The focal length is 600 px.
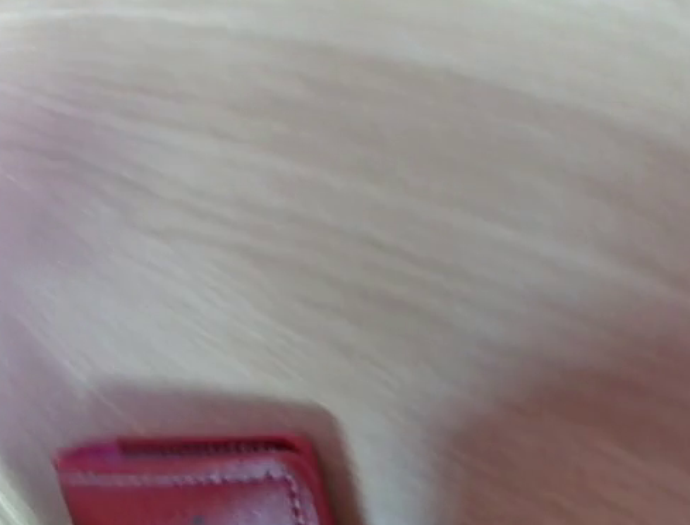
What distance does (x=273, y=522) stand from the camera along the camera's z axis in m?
0.093

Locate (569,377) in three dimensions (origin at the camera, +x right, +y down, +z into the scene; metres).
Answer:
(0.030, 0.015, 0.075)

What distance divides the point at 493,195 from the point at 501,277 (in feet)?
0.037

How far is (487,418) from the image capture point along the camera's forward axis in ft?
0.268

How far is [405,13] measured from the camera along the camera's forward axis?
8.3 centimetres

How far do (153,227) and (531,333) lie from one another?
0.254 feet

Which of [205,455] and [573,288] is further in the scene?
[205,455]

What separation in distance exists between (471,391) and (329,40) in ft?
0.193

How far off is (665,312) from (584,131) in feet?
0.083

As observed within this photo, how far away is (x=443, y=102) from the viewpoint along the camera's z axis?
0.267 feet

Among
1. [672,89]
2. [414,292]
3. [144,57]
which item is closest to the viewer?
[672,89]

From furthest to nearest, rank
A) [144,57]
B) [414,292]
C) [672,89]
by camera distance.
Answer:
[144,57] → [414,292] → [672,89]

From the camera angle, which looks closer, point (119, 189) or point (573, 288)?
point (573, 288)

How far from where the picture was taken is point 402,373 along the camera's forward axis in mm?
89

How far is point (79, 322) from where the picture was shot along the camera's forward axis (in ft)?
0.450

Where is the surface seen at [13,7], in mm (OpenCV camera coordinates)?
(-112, -86, 156)

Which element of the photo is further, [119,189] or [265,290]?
[119,189]

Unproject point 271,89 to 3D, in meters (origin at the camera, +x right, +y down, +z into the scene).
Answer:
(-0.013, -0.029, 0.098)

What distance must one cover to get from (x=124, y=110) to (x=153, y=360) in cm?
5.4

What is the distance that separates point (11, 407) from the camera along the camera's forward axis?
0.557 feet

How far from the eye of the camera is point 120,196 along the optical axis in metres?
0.123

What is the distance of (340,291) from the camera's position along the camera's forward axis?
9.3 centimetres

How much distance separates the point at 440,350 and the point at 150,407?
72 millimetres
